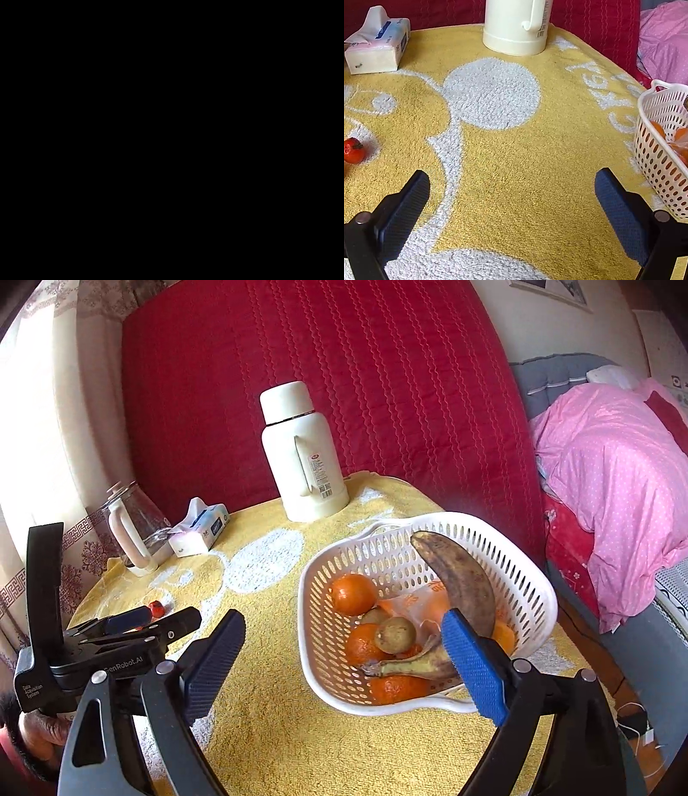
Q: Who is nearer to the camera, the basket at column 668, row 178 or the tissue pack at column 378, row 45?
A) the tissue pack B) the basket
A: B) the basket
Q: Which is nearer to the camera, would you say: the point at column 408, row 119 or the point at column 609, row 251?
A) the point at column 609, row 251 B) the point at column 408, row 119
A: A) the point at column 609, row 251
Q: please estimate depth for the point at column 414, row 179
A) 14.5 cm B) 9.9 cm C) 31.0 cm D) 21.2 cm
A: B) 9.9 cm
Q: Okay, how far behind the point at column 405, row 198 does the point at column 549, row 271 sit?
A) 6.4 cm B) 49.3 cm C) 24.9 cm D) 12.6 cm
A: A) 6.4 cm
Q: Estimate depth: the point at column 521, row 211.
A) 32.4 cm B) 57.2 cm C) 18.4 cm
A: C) 18.4 cm
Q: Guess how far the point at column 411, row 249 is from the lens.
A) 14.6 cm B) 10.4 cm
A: A) 14.6 cm
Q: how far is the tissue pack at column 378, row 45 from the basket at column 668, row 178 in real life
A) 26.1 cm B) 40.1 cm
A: B) 40.1 cm
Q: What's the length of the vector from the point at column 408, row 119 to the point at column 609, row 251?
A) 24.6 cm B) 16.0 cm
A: A) 24.6 cm
